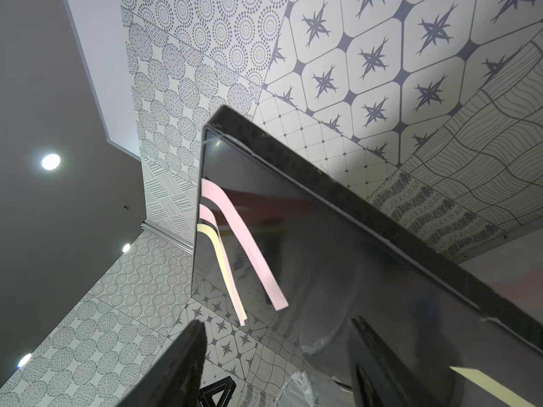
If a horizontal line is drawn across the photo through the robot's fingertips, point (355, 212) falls above it.
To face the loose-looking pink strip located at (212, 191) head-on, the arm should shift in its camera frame up.
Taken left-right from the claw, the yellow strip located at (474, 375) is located 12.4 cm right.
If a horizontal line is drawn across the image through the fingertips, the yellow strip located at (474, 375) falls below it.
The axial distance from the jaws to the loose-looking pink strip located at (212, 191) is 5.3 cm.
